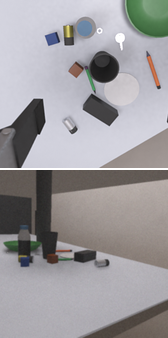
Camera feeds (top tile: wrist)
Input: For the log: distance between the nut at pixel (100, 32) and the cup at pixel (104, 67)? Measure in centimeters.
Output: 9.6 cm
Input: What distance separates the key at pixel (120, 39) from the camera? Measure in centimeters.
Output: 47.9 cm
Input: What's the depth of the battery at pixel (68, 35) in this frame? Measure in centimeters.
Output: 46.1 cm
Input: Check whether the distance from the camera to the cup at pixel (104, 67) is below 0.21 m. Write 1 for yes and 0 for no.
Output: 0
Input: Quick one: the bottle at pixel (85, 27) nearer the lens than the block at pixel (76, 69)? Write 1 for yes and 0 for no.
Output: 1
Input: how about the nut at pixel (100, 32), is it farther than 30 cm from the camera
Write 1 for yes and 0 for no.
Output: 1
